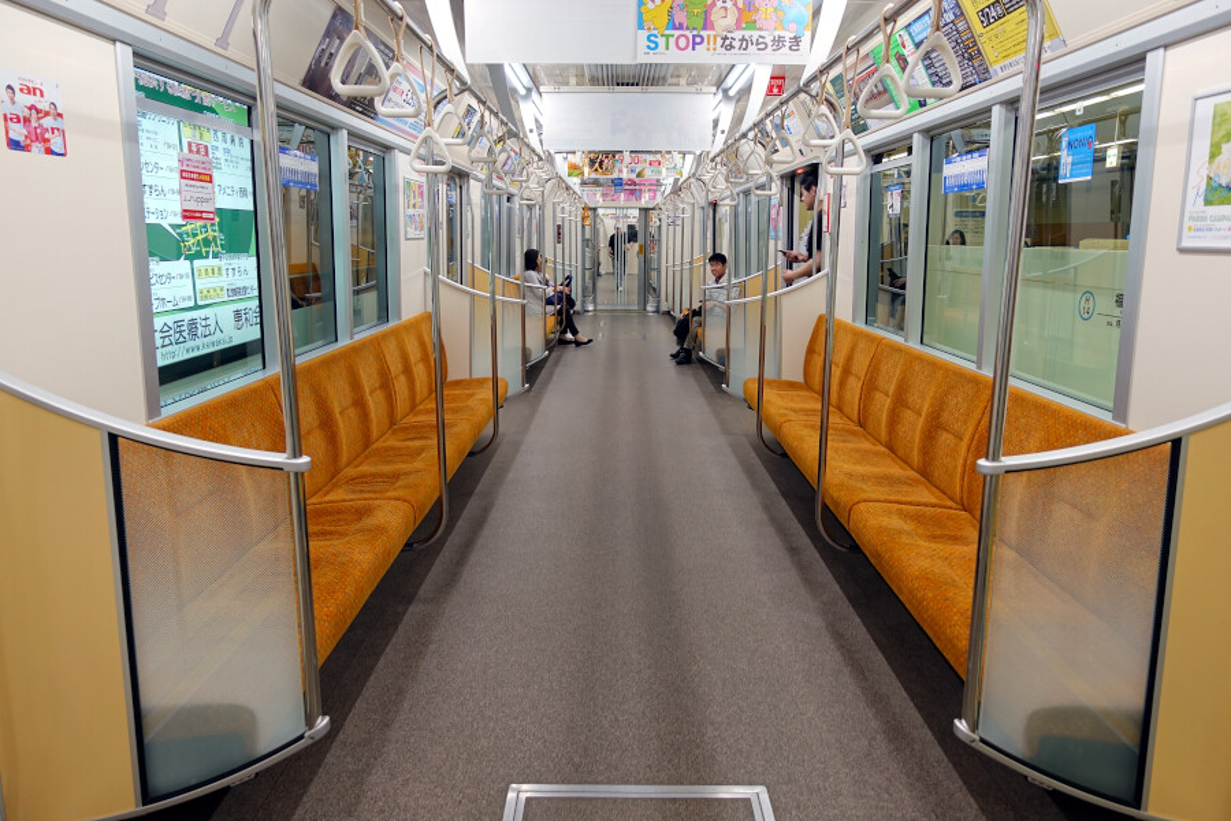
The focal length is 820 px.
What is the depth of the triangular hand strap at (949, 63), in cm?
166.3
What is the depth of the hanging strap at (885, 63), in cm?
197.3
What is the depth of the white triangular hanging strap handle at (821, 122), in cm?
282.1
